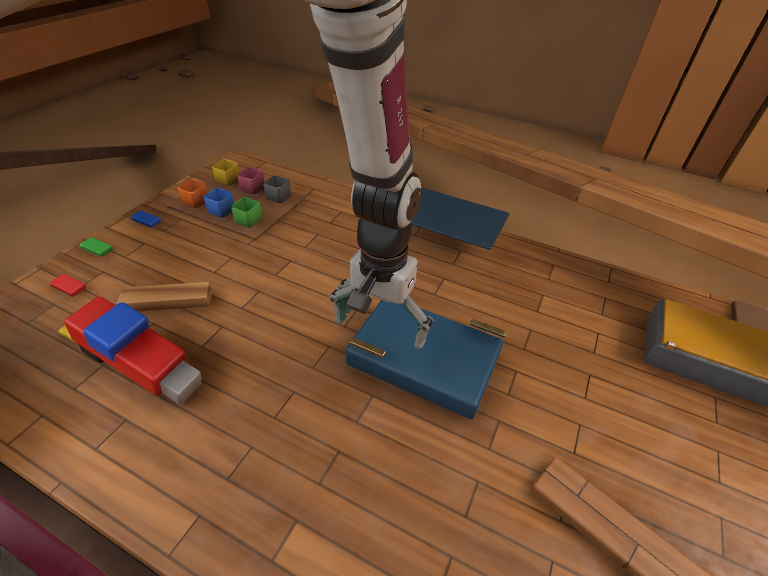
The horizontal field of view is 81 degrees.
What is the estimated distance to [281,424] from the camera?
0.769m

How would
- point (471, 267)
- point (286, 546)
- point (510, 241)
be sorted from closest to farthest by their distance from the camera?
point (286, 546) < point (471, 267) < point (510, 241)

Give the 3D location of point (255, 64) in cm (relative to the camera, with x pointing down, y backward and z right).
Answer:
(-120.0, -240.0, -69.0)

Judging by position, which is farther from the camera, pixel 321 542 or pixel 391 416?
pixel 391 416

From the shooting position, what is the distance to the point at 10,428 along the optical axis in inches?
29.35

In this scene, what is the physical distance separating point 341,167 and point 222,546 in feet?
4.229

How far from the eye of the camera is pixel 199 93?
2.086 meters

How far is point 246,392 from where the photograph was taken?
2.663ft

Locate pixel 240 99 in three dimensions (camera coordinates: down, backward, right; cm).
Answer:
(-86.5, -205.2, -65.9)

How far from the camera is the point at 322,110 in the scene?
1.996 metres

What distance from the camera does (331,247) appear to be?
112.2 cm

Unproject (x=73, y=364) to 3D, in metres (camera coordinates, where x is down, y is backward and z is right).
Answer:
(0.144, -0.842, -0.585)

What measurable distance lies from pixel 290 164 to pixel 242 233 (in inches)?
23.34

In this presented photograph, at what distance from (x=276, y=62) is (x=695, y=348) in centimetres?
232.6

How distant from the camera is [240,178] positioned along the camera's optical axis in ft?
4.066

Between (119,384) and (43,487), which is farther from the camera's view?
(119,384)

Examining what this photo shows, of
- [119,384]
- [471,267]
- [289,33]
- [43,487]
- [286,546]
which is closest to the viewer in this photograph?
[286,546]

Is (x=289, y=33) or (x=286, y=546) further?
(x=289, y=33)

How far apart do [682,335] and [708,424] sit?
0.164 meters

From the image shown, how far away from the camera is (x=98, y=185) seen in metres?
1.489

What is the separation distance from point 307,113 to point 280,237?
1044 millimetres

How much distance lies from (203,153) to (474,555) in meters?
1.583

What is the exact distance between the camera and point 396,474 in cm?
71.3
